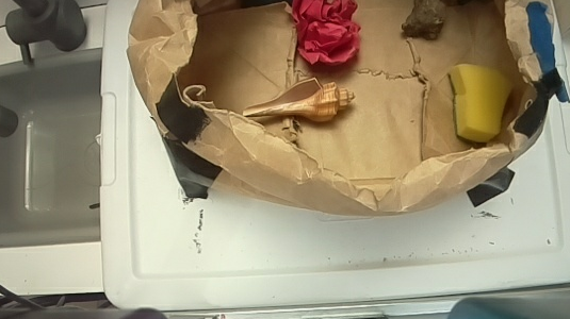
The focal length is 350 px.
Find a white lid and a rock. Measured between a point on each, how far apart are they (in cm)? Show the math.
White lid: pixel (346, 255), depth ≈ 27.8 cm
Rock: pixel (425, 14), depth ≈ 27.2 cm
Difference in the image plane ≈ 20.3 cm
Depth difference = 27.8 − 27.2 = 0.6 cm
Total distance = √(difference in the image plane² + depth difference²) = √(20.3² + 0.6²) = 20.3 cm
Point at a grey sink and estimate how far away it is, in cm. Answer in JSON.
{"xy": [32, 158], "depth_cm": 34.8}
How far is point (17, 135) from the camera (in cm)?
34.8
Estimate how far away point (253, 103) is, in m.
0.291
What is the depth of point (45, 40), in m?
0.312
